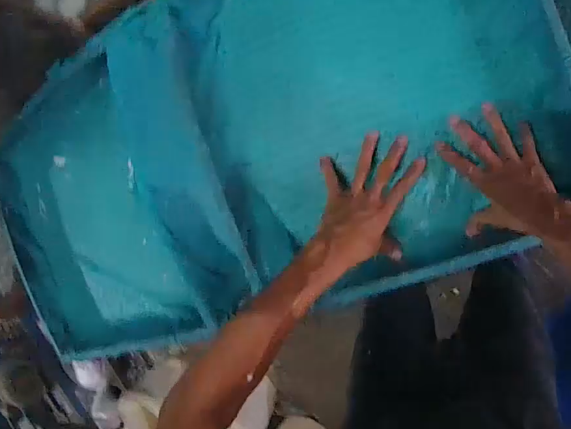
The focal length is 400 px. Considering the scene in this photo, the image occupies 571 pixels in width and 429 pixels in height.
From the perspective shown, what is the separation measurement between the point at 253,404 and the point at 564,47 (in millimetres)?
1534

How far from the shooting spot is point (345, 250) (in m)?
0.478

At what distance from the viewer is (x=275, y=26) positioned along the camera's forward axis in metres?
0.537

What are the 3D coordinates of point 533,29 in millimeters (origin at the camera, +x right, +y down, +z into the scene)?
(320, -259, 421)

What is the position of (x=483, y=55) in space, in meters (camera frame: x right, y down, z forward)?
(0.257, -0.221, 0.460)

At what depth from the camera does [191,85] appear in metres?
0.554

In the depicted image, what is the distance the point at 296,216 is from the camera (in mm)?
598

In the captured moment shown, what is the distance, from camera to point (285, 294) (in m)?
0.422

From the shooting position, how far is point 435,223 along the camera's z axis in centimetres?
53.7

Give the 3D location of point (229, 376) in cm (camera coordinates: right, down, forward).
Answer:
(-6.0, 15.2, 35.8)

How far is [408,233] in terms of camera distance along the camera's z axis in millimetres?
548

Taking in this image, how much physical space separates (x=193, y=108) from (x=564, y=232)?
514 millimetres

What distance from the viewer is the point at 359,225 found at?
19.22 inches

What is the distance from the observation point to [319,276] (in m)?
0.450
